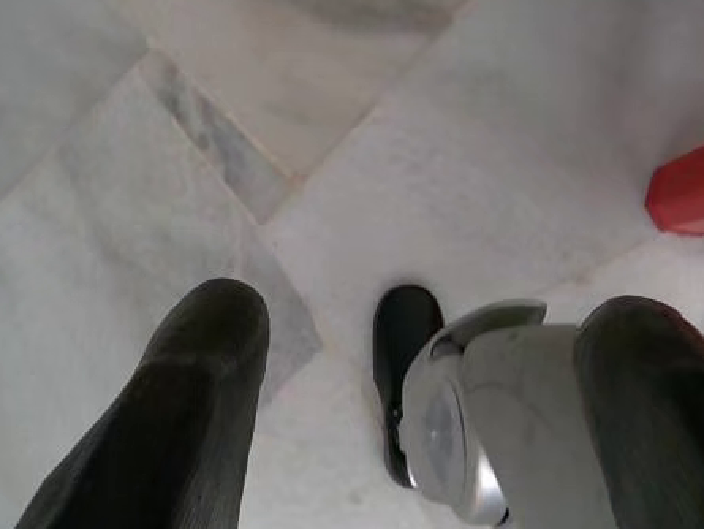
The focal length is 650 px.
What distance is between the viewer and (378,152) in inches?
25.44

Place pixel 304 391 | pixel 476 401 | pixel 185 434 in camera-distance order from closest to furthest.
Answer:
1. pixel 185 434
2. pixel 476 401
3. pixel 304 391

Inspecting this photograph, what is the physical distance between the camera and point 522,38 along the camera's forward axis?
0.65 metres

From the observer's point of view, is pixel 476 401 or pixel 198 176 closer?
pixel 476 401

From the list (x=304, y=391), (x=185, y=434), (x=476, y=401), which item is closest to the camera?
(x=185, y=434)

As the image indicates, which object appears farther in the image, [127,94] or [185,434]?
[127,94]

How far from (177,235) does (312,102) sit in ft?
0.61

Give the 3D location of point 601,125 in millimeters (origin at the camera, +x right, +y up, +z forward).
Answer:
(247, 136, 641)

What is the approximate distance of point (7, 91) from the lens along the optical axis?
65.7 cm

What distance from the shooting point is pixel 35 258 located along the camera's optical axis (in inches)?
25.80

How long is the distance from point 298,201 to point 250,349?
56.0 cm

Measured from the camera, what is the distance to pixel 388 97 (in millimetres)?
647

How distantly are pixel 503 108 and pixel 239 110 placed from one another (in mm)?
259

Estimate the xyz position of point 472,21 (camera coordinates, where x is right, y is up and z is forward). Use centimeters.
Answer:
(11.8, 23.7, 64.7)

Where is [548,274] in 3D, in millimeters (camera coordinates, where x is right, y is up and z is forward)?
(195, -11, 639)

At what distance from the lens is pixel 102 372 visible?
653 millimetres

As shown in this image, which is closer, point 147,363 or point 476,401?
point 147,363

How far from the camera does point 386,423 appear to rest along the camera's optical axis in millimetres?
635

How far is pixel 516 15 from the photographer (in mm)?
646

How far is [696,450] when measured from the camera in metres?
0.07

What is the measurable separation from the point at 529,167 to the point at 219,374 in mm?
607

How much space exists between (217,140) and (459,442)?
434 millimetres
